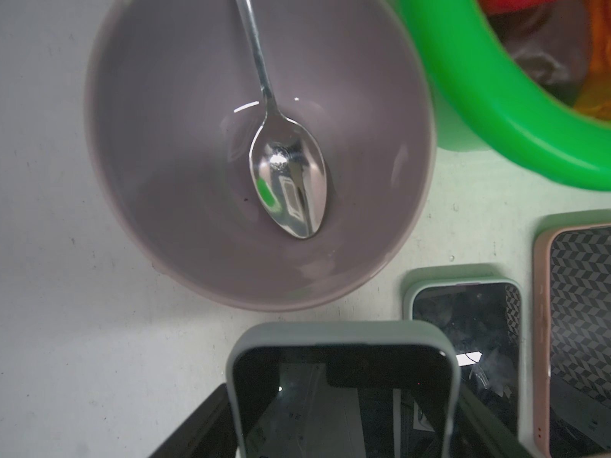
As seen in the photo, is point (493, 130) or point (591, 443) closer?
point (493, 130)

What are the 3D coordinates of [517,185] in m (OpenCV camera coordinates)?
(0.134, -0.026, 0.157)

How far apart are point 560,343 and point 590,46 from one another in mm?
157

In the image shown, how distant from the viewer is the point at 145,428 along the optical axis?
0.525 ft

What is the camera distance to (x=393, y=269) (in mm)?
156

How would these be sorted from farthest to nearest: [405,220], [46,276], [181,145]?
[46,276]
[181,145]
[405,220]

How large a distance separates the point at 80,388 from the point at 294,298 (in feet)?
0.532

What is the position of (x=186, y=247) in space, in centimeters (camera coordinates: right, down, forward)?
(-4.3, 0.7, 9.4)

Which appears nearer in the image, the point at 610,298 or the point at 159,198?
the point at 159,198

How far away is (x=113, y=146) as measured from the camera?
0.082m

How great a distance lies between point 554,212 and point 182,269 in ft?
0.702

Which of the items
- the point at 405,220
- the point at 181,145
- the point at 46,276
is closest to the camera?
the point at 405,220

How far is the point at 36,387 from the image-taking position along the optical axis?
156 millimetres

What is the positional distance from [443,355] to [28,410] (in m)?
0.231

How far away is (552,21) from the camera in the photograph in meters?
0.085

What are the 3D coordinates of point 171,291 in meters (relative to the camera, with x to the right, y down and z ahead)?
(-0.080, 0.035, 0.156)

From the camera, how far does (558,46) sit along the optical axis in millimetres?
86

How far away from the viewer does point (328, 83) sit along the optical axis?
0.386ft

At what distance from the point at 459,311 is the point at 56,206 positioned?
0.241 metres

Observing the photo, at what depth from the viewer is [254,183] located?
125mm

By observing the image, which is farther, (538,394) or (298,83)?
(538,394)

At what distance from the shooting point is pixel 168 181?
0.334 ft

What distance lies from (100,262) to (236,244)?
0.314ft
